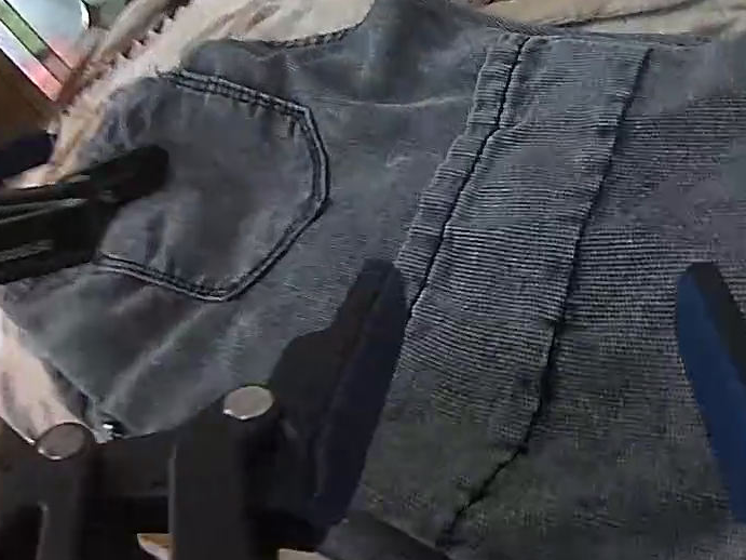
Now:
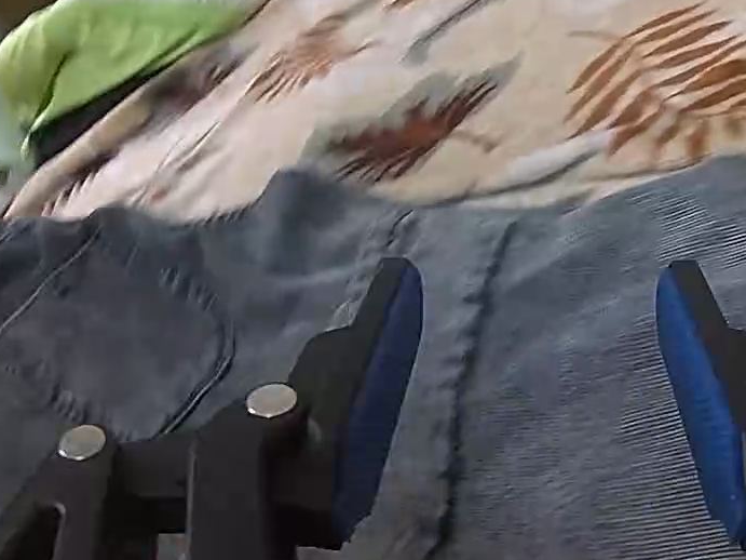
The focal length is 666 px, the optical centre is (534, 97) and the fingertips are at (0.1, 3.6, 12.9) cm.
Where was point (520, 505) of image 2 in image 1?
[642, 364]
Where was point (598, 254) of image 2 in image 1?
out of view
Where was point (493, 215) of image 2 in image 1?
[627, 41]
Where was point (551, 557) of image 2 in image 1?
[674, 431]
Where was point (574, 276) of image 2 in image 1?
[719, 113]
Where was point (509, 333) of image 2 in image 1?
[643, 169]
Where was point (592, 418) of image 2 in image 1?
[731, 268]
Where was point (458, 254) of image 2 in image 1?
[591, 80]
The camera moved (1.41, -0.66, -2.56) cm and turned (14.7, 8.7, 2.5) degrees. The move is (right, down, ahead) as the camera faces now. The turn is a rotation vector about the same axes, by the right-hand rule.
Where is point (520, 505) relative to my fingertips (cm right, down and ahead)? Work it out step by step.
Same point in image 1: (642, 364)
Lens distortion: too large to triangulate
Estimated depth ~ 15.9 cm
Right of the camera ~ -0.4 cm
Down from the camera ~ 11.2 cm
From the fingertips = (right, down, depth) - fingertips = (-0.4, 11.2, 15.9) - (0.1, 3.6, 12.9) = (-0.5, 7.6, 3.0) cm
If I closed now, would that point be between the fingertips? no
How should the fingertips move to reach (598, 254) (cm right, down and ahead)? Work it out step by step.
Same point in image 1: out of view, so can't triangulate
Estimated depth ~ 22.0 cm
Right of the camera = (x - centre x) * depth / focal length = (598 - 534) * 22.0 / 666 = 2.1 cm
Down from the camera = (y - centre y) * depth / focal length = (254 - 97) * 22.0 / 666 = 5.2 cm
From the fingertips = (right, down, depth) - fingertips = (2.1, 5.2, 22.0) - (0.1, 3.6, 12.9) = (2.0, 1.6, 9.1) cm
If I closed now, would that point be between the fingertips? no
